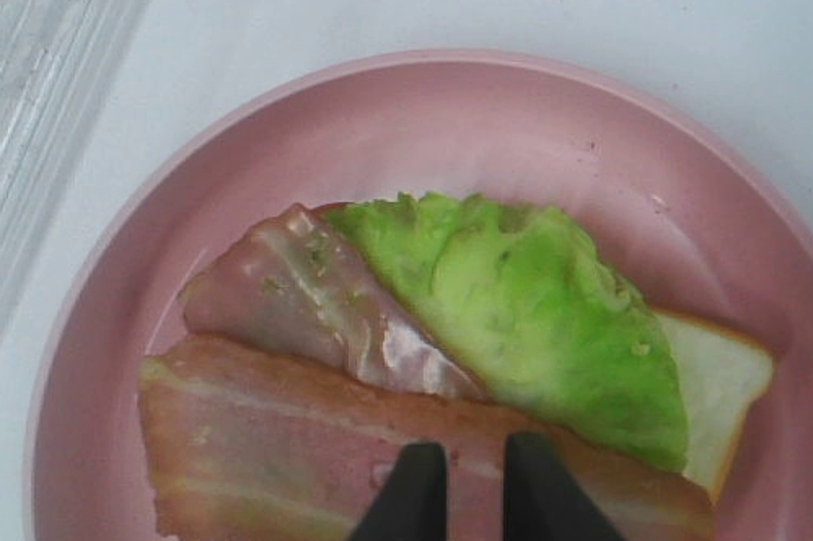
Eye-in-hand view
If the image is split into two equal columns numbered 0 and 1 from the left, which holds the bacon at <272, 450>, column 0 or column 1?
Column 0
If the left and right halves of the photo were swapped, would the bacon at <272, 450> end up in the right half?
Yes
